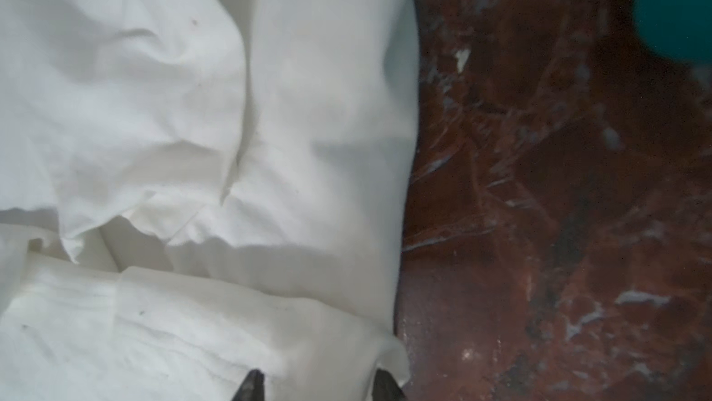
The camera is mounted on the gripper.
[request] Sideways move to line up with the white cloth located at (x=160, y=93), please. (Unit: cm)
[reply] left by 5.4 cm
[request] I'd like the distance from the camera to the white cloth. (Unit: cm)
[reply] 11.2 cm
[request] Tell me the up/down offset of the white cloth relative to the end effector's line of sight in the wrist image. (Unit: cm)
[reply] up by 7.2 cm
